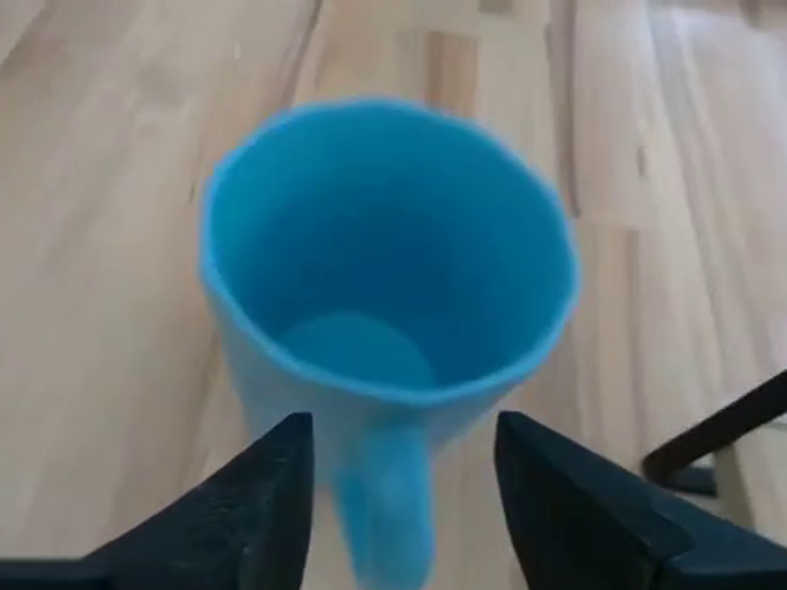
[INFO] jaw tips to the light blue mug seen at (389, 267) forward along the gripper's axis (inches): 4.0
[INFO] jaw alignment to the handle seen at (382, 484) (inches): 0.2 to the left / 0.7 down
[INFO] the handle seen at (382, 484) approach depth from the gripper tips (inches): 0.3
